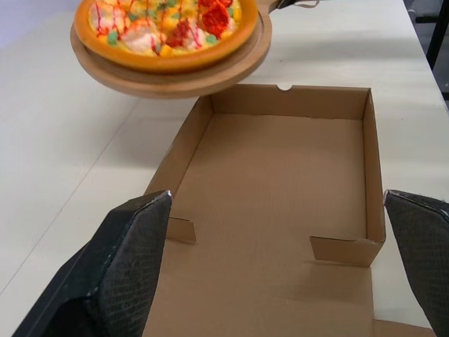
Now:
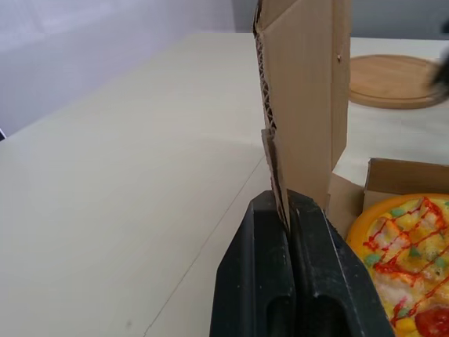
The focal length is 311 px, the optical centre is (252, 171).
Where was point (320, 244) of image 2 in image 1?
on the gripper
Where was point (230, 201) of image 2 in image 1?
[53, 221]
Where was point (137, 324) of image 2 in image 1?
out of view
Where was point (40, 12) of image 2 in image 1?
out of view
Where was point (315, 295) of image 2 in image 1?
on the gripper
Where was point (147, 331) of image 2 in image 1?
out of view
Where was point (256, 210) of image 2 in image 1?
on the gripper
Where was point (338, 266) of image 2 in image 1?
on the gripper
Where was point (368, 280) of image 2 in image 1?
on the gripper
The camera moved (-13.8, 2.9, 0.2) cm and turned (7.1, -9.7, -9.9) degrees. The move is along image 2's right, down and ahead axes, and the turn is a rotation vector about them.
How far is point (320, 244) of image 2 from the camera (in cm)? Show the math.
Same point in image 1: it moves with the camera, so can't triangulate
Depth by eye ≈ 6.6 cm
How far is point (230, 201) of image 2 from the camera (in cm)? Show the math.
Same point in image 1: (53, 221)
Lens distortion: small
With the camera's turn undone = (53, 221) rotated by (-7.1, 9.7, 9.9) degrees = (109, 226)
Parallax in x = 109 − 230 = -121 px
Pixels from centre = 109 − 252 = -143 px
Depth = (focal length × move right − pixels from centre × move ahead) ÷ parallax = (311 × (-13.8) − (-143) × 0.2) ÷ (-121) = (-4291.8 − (-28.6)) ÷ (-121) = -4263.2 ÷ (-121) = 35.2 cm
